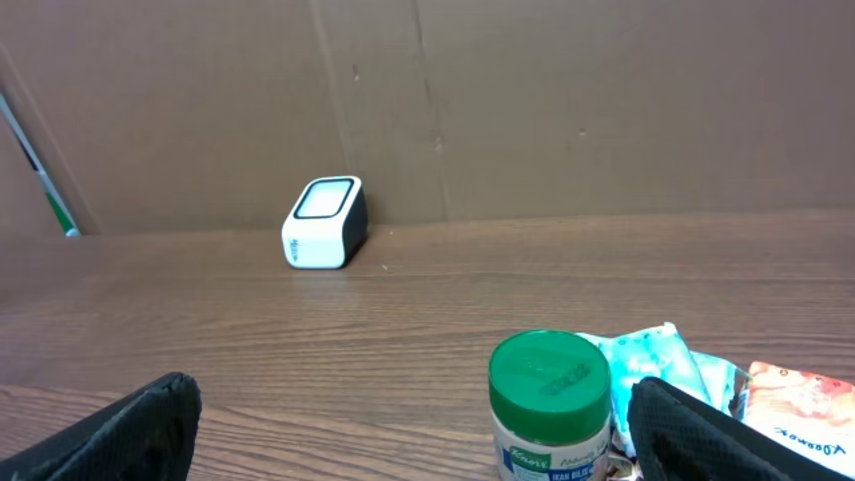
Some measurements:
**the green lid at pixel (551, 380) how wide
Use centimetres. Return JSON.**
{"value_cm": 6.1}

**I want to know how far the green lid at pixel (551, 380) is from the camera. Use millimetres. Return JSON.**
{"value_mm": 230}

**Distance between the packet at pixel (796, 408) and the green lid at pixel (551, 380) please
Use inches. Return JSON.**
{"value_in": 6.2}

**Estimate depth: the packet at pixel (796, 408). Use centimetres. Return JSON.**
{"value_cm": 25.5}

